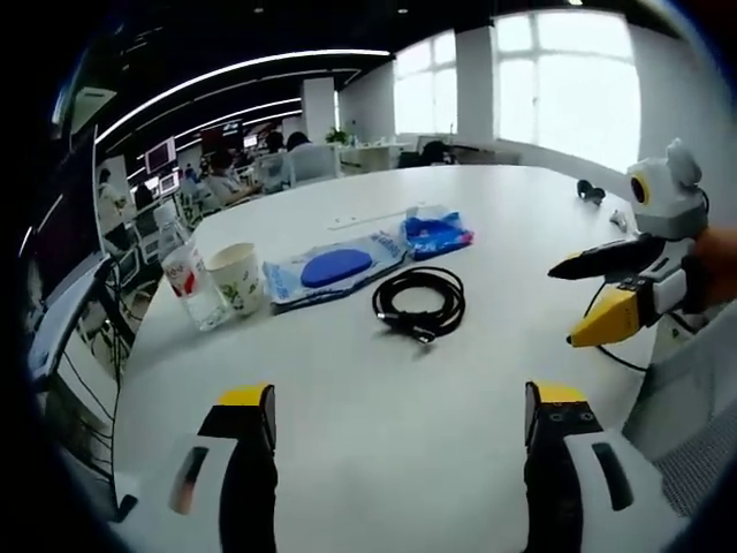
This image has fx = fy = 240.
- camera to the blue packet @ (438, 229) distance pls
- 43.0 cm.
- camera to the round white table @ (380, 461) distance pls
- 15.0 cm.
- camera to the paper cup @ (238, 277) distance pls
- 25.6 cm.
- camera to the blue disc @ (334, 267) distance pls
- 35.2 cm.
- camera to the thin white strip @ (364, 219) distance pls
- 54.5 cm.
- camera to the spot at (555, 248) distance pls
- 41.3 cm.
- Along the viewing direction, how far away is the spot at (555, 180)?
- 111.4 cm.
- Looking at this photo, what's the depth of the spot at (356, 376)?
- 21.8 cm.
